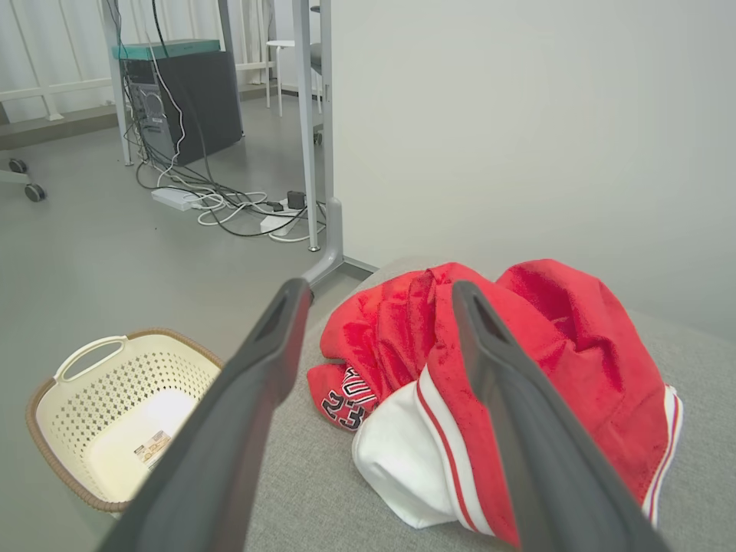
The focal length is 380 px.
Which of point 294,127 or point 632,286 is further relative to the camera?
point 294,127

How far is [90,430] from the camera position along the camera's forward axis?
0.651 meters

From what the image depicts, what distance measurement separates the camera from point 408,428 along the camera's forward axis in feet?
0.723

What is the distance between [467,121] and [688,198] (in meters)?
0.386

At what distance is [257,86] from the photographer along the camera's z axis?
3.109m

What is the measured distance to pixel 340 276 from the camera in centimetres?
104.3

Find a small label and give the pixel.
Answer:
[152, 448]

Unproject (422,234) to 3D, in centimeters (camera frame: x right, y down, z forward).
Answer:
(12.6, -9.4, 86.8)

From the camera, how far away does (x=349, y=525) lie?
0.237 metres

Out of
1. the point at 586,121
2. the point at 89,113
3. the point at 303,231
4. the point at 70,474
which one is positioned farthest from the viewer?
the point at 89,113

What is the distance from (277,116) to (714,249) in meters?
2.714

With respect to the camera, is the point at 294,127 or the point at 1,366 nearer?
the point at 1,366

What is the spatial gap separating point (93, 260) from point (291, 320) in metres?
1.448

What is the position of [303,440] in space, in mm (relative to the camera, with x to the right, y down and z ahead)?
(-49, 125, 287)

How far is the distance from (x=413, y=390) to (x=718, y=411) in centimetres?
27.9

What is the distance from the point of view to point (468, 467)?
0.194 metres

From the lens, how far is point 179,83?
165.9 cm

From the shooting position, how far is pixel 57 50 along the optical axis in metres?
2.165
